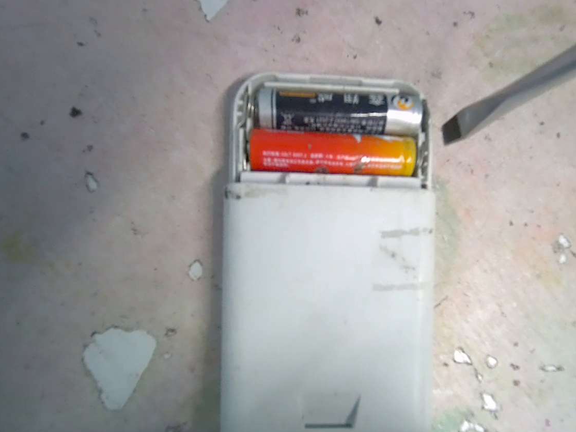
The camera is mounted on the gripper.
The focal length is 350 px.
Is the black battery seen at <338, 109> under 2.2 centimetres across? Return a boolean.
true

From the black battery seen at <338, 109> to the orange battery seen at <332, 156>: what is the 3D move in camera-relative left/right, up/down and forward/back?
0.2 centimetres to the left; 1.3 centimetres down; 0.5 centimetres back

